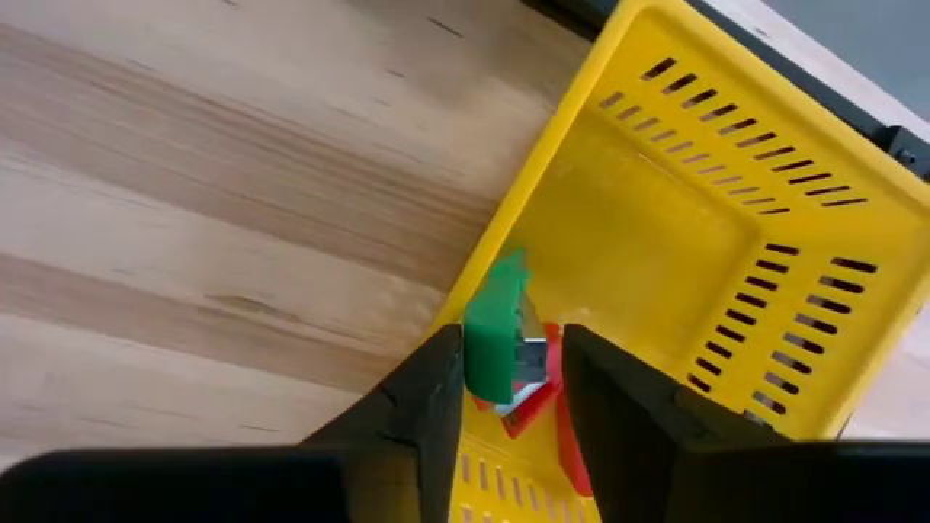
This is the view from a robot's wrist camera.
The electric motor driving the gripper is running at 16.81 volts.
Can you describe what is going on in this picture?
A black two-fingered gripper is holding a green object over a yellow plastic basket with slots in its sides. Some red items lie inside the basket, which sits on a light wooden surface with darker streaks.
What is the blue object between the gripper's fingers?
The object between the fingers is green, not blue.
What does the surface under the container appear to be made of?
It appears to be made of wood, with visible grain and knots.
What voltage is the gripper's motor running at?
16.81 volts
You're looking through the wrist camera. How would you move to aim straight at the yellow basket at (x=698, y=217)? Use a full sentence.
The end effector points straight at the yellow basket at (x=698, y=217) after shifting 3.0 inches right and 0.3 inches up.
Looking down the gripper's axis, how far ahead of the tips is the yellow basket at (x=698, y=217)? Use a full sentence.
Looking down the gripper's axis, the fingertips are behind the yellow basket at (x=698, y=217) by 3.2 inches.
